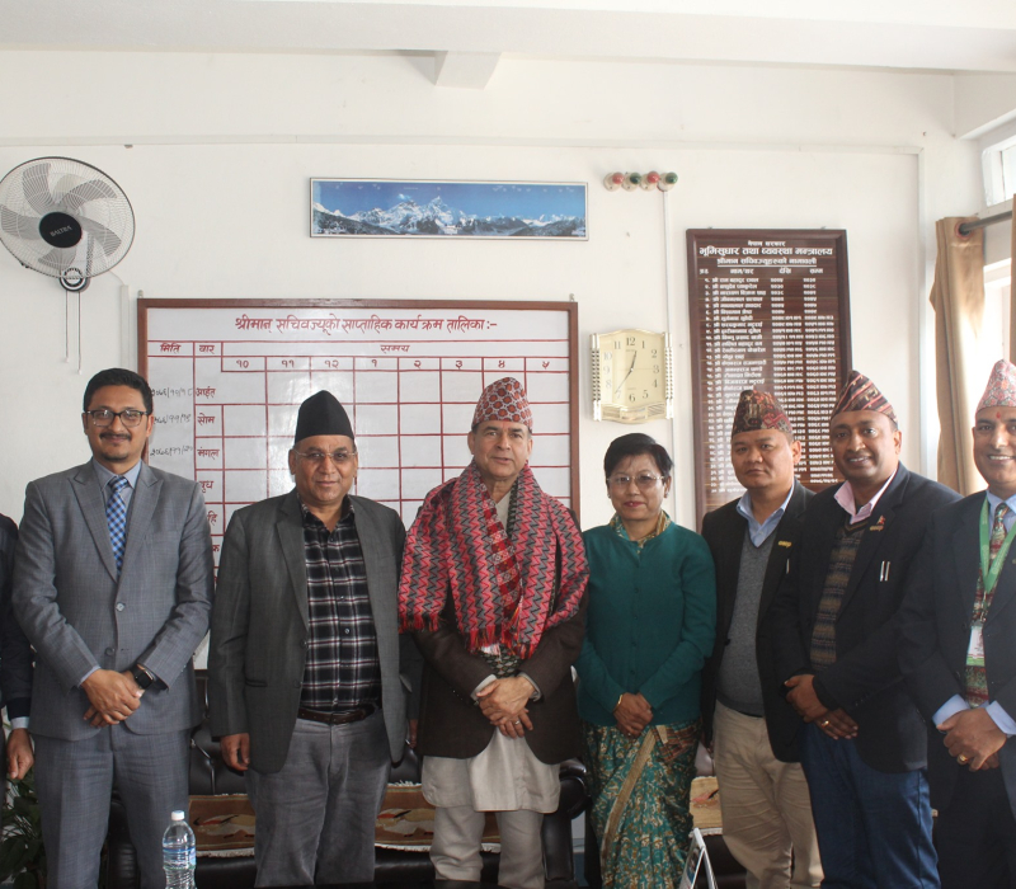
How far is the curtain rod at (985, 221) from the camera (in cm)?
375.4
